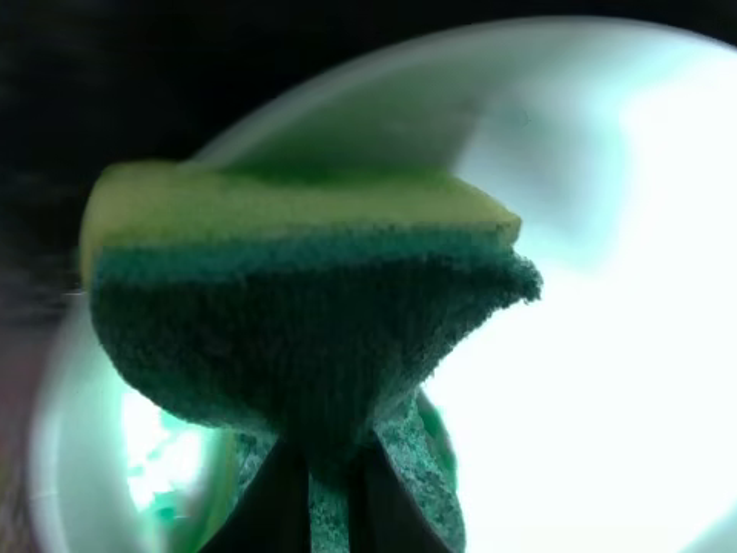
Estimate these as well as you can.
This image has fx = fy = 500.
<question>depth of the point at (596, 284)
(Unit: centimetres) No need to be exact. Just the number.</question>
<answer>11</answer>
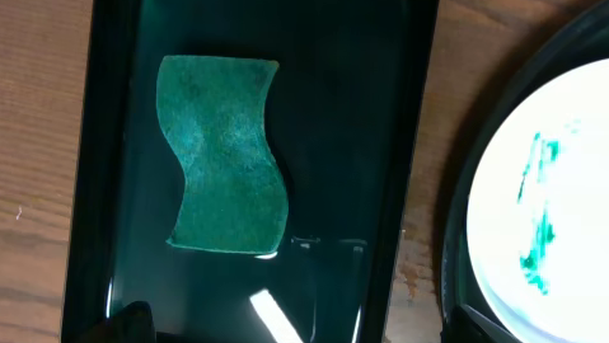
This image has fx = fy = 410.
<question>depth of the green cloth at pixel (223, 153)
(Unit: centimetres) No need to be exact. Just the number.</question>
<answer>24</answer>
